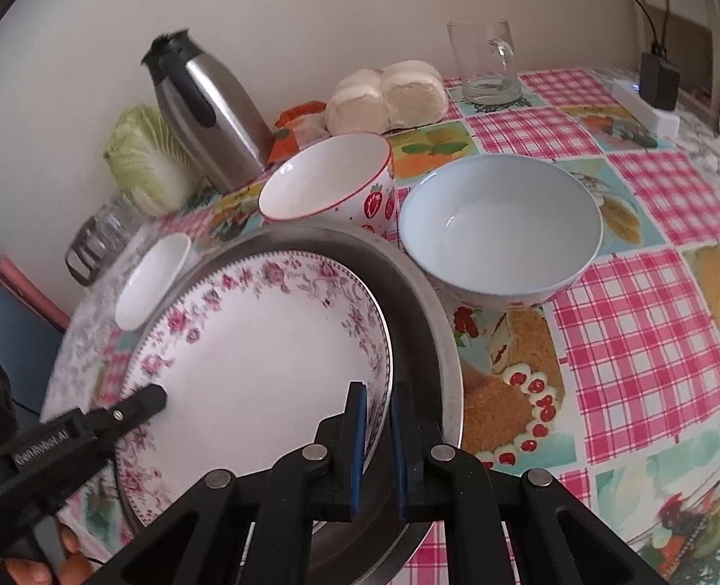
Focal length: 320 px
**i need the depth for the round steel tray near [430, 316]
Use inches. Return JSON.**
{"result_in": 5.0}

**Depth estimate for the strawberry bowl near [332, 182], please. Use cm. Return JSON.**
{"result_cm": 27.1}

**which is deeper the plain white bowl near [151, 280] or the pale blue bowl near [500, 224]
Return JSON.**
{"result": "plain white bowl"}

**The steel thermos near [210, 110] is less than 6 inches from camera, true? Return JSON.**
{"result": false}

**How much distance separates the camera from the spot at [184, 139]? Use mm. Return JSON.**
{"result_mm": 371}

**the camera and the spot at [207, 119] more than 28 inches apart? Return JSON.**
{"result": false}

